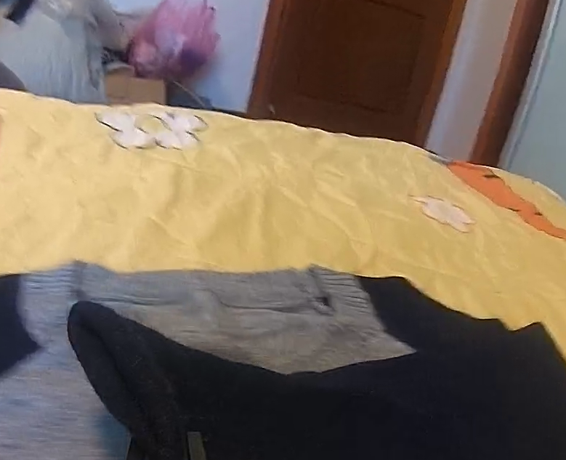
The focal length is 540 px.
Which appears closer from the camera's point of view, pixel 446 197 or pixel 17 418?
pixel 17 418

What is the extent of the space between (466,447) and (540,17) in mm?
1301

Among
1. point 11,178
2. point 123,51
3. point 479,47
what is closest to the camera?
point 11,178

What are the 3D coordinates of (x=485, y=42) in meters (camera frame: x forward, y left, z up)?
(2.286, -0.961, 0.874)

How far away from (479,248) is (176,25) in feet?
5.228

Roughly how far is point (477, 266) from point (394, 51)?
2.119 meters

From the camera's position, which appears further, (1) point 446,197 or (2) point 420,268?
(1) point 446,197

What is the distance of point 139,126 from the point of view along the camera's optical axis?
1.619ft

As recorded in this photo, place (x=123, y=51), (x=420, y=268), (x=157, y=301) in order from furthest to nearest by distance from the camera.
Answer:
(x=123, y=51)
(x=420, y=268)
(x=157, y=301)

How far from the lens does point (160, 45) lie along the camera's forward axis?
179.0 centimetres

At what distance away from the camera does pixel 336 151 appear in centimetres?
56.6

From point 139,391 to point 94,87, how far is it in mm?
1650

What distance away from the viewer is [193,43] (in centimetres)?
184.8

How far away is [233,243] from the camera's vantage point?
35.4 centimetres

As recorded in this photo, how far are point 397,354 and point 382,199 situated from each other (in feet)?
0.734

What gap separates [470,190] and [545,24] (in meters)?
0.900

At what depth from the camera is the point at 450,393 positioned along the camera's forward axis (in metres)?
0.264

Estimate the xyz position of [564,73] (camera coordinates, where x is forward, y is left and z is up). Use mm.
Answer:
(1162, -699, 396)

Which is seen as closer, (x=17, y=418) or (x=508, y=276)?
(x=17, y=418)

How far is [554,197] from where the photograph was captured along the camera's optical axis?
70.1 centimetres

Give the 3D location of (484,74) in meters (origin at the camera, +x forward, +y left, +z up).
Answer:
(2.323, -0.948, 0.728)

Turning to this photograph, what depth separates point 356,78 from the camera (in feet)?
7.732

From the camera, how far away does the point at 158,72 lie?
5.948ft
